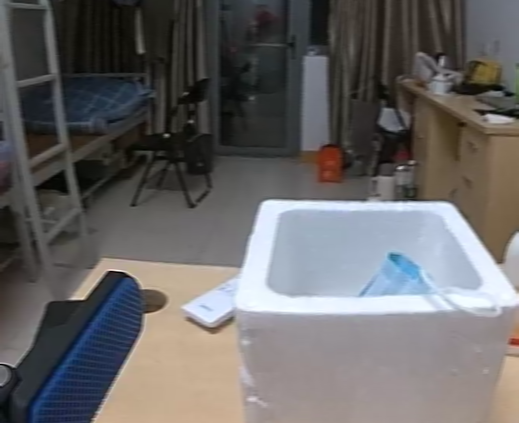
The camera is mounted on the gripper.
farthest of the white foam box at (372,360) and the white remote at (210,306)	The white remote.
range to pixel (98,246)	2.41 metres.
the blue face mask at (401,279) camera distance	0.29 metres.
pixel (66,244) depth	2.40 metres.
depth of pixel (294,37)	3.70 metres.
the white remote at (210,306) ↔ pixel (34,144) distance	2.15 metres.
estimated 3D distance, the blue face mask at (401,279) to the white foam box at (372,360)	0.05 metres.
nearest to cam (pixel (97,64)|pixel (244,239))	Pixel (244,239).
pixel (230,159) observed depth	3.98 metres.
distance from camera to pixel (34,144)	2.30 metres.
